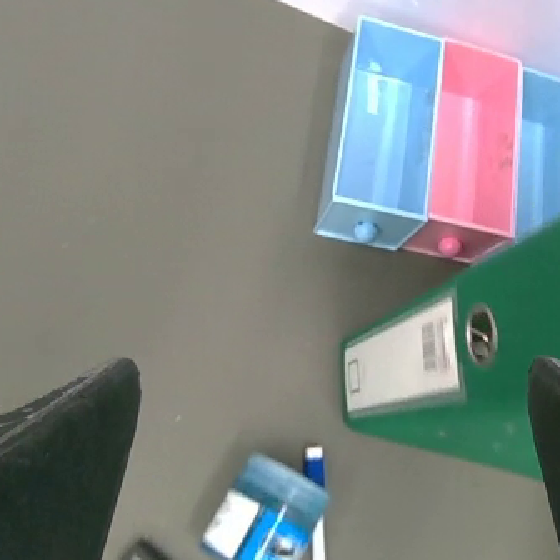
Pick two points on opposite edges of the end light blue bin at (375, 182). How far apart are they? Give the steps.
Real span: about 18.3 cm
Edge pixels: (367, 242), (402, 28)
Span in pixels = sqrt((402 - 367)^2 + (242 - 28)^2) = 217 px
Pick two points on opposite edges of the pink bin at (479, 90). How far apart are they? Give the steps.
Real span: about 18.4 cm
Edge pixels: (455, 258), (498, 54)
Span in pixels = sqrt((498 - 455)^2 + (258 - 54)^2) = 208 px
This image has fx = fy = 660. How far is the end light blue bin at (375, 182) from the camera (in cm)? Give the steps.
Depth = focal length * real span / span in pixels = 660 * 18.3 / 217 = 55.7 cm
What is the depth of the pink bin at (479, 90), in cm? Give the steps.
Depth = focal length * real span / span in pixels = 660 * 18.4 / 208 = 58.4 cm
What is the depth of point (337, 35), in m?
0.60
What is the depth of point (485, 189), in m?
0.57
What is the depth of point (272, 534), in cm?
41.7
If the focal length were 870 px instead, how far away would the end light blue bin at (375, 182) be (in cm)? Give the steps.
Depth = focal length * real span / span in pixels = 870 * 18.3 / 217 = 73.4 cm
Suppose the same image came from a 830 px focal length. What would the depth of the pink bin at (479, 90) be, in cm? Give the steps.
Depth = focal length * real span / span in pixels = 830 * 18.4 / 208 = 73.4 cm
